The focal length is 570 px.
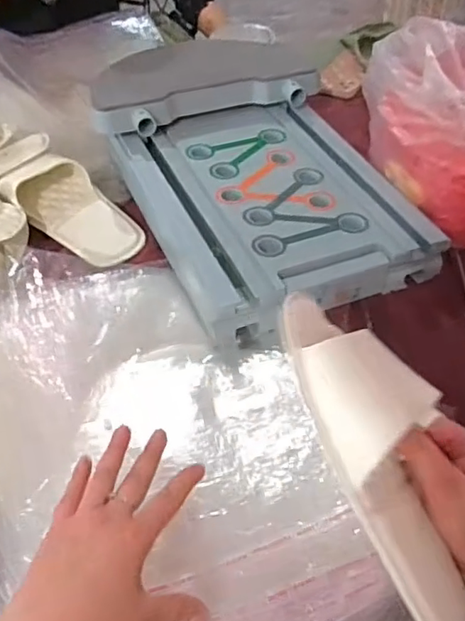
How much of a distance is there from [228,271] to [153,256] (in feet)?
0.557

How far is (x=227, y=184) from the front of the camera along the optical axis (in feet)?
2.495

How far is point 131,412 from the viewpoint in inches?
21.51

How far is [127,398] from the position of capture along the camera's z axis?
22.04 inches

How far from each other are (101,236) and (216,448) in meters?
0.424

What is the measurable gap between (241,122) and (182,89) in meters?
0.097

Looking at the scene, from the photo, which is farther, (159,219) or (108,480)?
(159,219)

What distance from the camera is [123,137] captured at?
82.0 centimetres

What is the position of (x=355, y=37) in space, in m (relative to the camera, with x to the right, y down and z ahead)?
(0.242, -0.531, 1.164)

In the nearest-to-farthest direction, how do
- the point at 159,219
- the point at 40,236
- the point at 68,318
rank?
1. the point at 68,318
2. the point at 159,219
3. the point at 40,236

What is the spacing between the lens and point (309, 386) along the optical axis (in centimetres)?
33.4

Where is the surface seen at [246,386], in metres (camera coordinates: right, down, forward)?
(0.014, 0.077, 0.557)

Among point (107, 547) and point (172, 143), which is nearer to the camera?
point (107, 547)

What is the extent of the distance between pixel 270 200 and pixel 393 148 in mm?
171

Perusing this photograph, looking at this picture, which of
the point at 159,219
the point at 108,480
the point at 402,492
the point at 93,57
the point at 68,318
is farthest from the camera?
the point at 93,57

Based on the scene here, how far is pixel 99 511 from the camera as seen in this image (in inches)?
15.38

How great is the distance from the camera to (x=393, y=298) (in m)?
0.718

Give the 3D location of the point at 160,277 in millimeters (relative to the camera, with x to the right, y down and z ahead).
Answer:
(-86, -38, 690)

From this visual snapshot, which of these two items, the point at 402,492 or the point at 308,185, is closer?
the point at 402,492

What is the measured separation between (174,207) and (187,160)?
0.103m

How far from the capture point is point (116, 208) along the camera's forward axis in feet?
2.782

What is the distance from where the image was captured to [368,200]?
73.5cm

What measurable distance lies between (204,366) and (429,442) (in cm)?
26.9
